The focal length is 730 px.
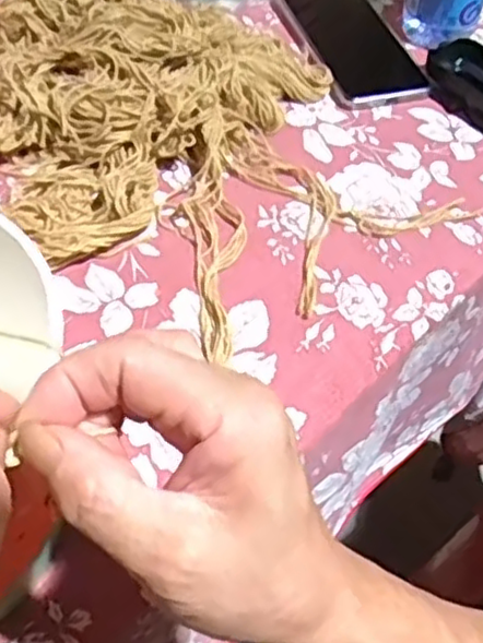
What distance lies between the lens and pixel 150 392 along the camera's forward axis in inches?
8.73

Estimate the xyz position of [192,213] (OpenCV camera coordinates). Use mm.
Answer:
(-31, -70, 476)

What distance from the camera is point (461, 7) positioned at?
599 millimetres

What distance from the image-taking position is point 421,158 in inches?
20.73

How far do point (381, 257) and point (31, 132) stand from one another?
24.8 centimetres

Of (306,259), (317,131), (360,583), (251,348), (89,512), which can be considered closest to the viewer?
(89,512)

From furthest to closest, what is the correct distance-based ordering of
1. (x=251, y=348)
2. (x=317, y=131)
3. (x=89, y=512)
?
(x=317, y=131), (x=251, y=348), (x=89, y=512)

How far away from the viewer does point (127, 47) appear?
0.497 metres

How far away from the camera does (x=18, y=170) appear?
1.647 ft

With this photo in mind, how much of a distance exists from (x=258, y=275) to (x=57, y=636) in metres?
0.226

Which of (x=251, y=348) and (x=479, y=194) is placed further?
(x=479, y=194)

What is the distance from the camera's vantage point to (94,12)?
50.4 cm

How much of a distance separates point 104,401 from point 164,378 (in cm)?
2.2

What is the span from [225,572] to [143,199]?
299mm

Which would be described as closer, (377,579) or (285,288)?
(377,579)

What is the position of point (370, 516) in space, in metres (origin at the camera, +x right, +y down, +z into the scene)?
(0.216, 0.325, 1.211)

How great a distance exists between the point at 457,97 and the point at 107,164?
277mm

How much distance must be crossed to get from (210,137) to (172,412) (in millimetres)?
305

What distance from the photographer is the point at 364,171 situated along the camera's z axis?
516 millimetres

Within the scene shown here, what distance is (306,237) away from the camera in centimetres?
47.6

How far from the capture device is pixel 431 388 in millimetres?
556

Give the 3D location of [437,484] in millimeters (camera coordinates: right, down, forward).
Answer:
(338, 280, 1243)
